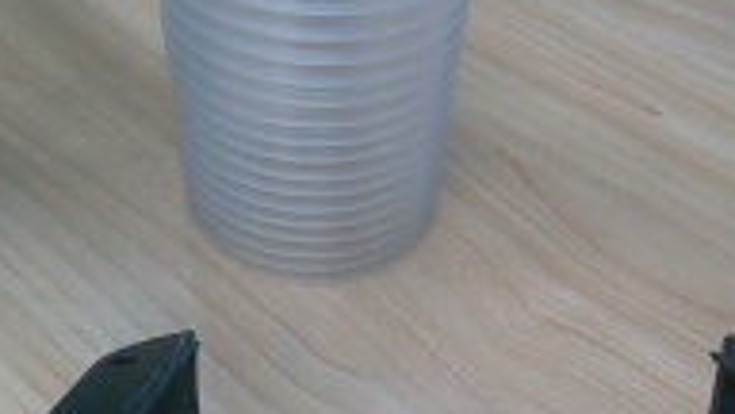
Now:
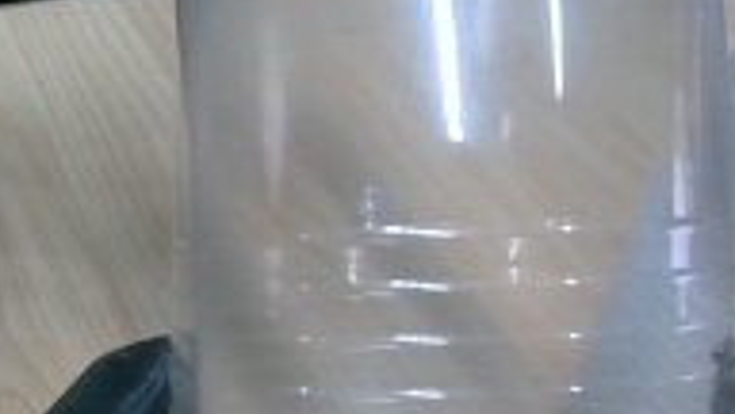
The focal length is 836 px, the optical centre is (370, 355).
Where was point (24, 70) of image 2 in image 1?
out of view
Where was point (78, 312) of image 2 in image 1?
out of view
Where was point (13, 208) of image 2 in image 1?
out of view
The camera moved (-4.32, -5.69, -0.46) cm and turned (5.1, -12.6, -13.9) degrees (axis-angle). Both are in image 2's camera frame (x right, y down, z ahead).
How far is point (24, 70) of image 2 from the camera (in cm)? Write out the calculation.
In image 1: out of view, so can't triangulate
Depth by eye ≈ 37.1 cm
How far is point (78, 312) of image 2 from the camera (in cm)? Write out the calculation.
In image 1: out of view, so can't triangulate
Depth by eye ≈ 27.3 cm
